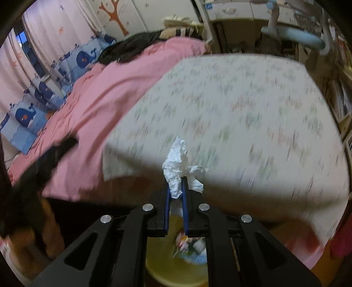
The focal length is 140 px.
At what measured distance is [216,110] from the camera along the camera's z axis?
0.24m

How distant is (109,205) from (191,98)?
0.35m

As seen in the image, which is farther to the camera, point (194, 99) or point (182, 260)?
point (182, 260)

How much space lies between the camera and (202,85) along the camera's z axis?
31.7 cm

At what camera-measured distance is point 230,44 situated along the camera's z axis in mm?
1188

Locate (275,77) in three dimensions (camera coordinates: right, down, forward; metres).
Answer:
(0.267, -0.190, 0.251)

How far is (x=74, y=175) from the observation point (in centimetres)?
25.7

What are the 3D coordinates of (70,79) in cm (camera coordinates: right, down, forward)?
(-109.6, -71.6, 94.5)

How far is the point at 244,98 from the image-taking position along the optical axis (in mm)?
237

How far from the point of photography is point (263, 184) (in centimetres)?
13.4

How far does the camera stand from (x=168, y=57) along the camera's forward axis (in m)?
0.51

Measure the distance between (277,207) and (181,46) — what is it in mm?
776

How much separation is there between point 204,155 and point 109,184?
0.26 meters

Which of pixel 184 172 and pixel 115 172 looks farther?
pixel 115 172

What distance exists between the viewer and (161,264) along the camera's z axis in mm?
298

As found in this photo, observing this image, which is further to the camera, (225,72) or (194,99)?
(225,72)

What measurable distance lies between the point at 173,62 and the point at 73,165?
0.54m

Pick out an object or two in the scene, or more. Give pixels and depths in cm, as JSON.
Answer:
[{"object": "desk", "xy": [231, 106], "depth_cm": 23.5}, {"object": "crumpled white tissue", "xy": [178, 168], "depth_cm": 12.9}, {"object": "yellow-green trash bin", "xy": [163, 260], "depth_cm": 32.2}]
